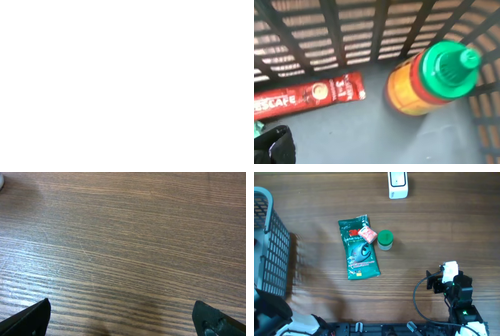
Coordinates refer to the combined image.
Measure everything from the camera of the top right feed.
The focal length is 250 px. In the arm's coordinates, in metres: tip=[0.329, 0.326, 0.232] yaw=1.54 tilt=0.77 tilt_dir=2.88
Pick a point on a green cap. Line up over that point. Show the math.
Green cap: pixel (432, 78)
Where the gripper would land: (373, 128)
Offset right in the picture ≈ 0.025 m
Offset up in the picture ≈ 0.034 m
Picture right, in the arm's axes = (cos(yaw), sin(yaw)) = (cos(1.54), sin(1.54)) = (0.031, 1.000)
Picture up, in the arm's axes = (-sin(yaw), cos(yaw)) = (-1.000, 0.031)
Move = offset right * picture right + offset up * picture up = 0.025 * (0.031, 1.000) + 0.034 * (-1.000, 0.031) = (-0.033, 0.026) m
Target = tip + move = (0.329, 0.326) + (-0.033, 0.026) = (0.296, 0.352) m
Length of the move = sqrt((-0.033)^2 + 0.026^2) = 0.042 m
Lined up before the move (within 0.02 m)? 0.042 >= 0.02, so no
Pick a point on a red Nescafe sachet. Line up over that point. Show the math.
Red Nescafe sachet: pixel (284, 103)
Where the gripper would land: (373, 128)
Offset right in the picture ≈ -0.096 m
Offset up in the picture ≈ 0.024 m
Picture right, in the arm's axes = (cos(yaw), sin(yaw)) = (cos(1.54), sin(1.54)) = (0.031, 1.000)
Picture up, in the arm's axes = (-sin(yaw), cos(yaw)) = (-1.000, 0.031)
Move = offset right * picture right + offset up * picture up = -0.096 * (0.031, 1.000) + 0.024 * (-1.000, 0.031) = (-0.027, -0.095) m
Target = tip + move = (0.329, 0.326) + (-0.027, -0.095) = (0.302, 0.231) m
Length of the move = sqrt((-0.027)^2 + (-0.095)^2) = 0.099 m
Lined up before the move (within 0.02 m)? 0.099 >= 0.02, so no
